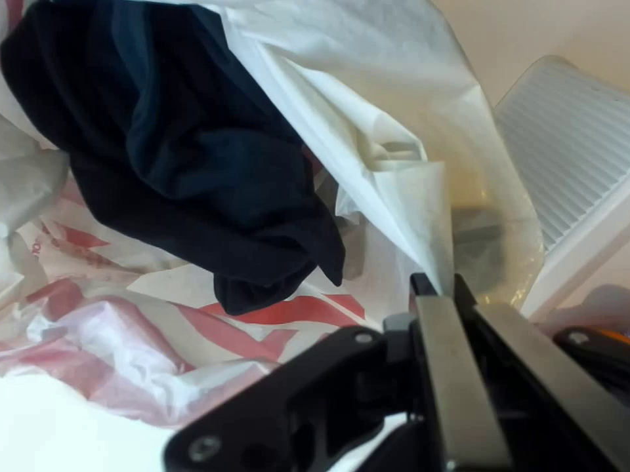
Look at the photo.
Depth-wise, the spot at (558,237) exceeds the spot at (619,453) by 214 millimetres.
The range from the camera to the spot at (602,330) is 323 millimetres.
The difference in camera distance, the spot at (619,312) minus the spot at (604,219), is 55 millimetres.
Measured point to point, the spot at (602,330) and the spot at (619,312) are 18 millimetres apart.
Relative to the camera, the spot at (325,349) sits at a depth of 108 millimetres.
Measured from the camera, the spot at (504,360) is 103 millimetres away.
